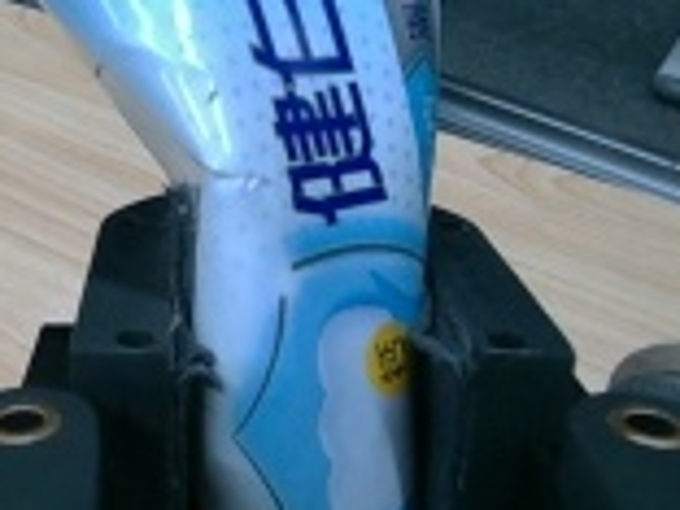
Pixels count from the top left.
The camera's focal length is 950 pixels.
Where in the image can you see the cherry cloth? I don't see the cherry cloth anywhere in the frame.
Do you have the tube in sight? yes
